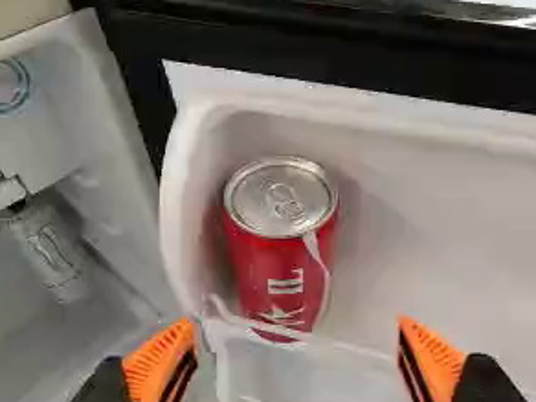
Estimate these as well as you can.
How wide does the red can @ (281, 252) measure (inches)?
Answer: Somewhere near 2.1 inches.
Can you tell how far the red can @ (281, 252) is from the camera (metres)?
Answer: Somewhere near 0.201 metres.
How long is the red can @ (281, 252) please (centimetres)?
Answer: It comes to about 9.3 centimetres.
